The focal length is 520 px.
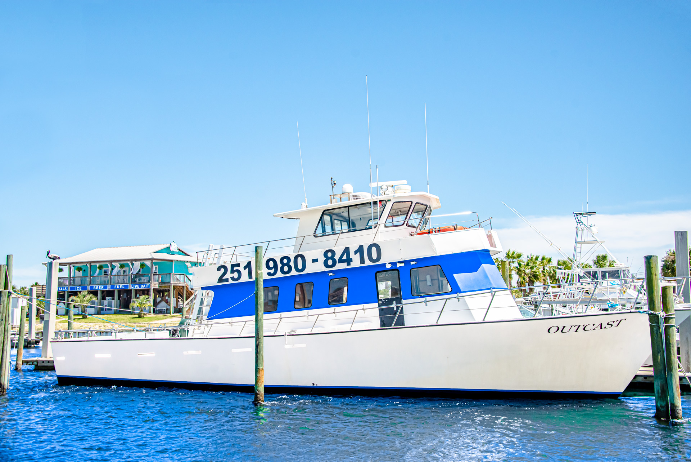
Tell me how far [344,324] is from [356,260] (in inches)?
57.1

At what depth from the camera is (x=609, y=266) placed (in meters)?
32.1

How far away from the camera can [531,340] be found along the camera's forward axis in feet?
31.2

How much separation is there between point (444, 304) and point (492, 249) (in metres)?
2.42

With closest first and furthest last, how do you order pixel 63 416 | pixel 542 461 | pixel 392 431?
pixel 542 461 → pixel 392 431 → pixel 63 416

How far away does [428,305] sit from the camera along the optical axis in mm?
10852

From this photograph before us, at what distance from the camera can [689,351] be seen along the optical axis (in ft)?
37.5

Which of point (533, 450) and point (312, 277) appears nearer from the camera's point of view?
point (533, 450)

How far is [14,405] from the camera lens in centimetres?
1161

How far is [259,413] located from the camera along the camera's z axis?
32.6ft

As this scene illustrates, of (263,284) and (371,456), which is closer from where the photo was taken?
(371,456)

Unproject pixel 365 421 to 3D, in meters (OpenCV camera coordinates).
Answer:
(0.35, 3.36, 9.13)

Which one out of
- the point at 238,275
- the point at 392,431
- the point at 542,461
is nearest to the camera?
the point at 542,461

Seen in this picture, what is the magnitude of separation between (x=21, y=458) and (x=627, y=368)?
33.1 ft

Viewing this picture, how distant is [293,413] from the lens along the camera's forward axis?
9852 mm

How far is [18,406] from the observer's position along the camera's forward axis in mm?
11531

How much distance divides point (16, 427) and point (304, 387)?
5.45m

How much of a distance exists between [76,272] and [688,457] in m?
42.4

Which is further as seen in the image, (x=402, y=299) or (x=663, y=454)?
(x=402, y=299)

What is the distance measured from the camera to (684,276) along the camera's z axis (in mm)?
10086

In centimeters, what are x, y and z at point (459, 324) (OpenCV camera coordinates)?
(218, 179, 986)

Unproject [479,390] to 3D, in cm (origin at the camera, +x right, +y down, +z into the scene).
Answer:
(258, 307, 991)

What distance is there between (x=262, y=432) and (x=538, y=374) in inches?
201
